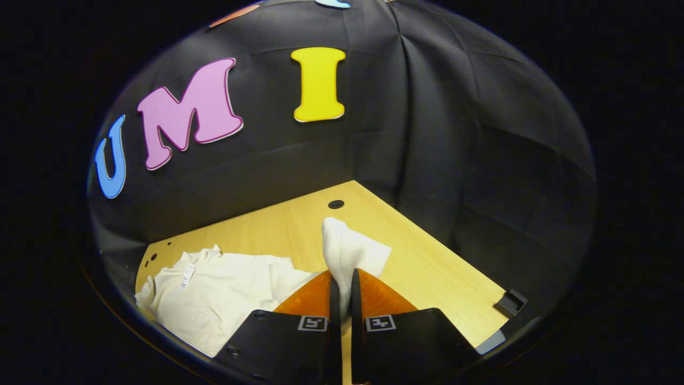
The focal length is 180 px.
So how far away from us is pixel <472, 251> in this picture? A rough figure will do. Reply in plain English.

0.52m, roughly.

Depth to pixel <427, 113>, please. A rough figure will do. Reply in plain English.

Roughly 0.50m from the viewpoint.

What's the distance to pixel <323, 266> from the camera position? A rough figure will do. Reply in plain English.

Roughly 0.34m from the viewpoint.

Pixel <352, 309> or pixel <257, 248>, which one's closer? Reply in plain English.

Pixel <352, 309> is closer to the camera.

Range to pixel <444, 293>? A rough figure will do. Reply in plain English.

About 0.22m.

how far is pixel <472, 251> from pixel <352, 309> in real life
A rough figure will do. Reply in plain English.

Looks like 0.72m.

Could you estimate how far pixel <215, 147> is from the camera? A rough figure will do. Reply in plain English.

It's about 0.39m away.

How far is pixel <257, 248> located from pixel <444, 293>? A rough figure will do. Reply in plain English.

My estimate is 0.46m.

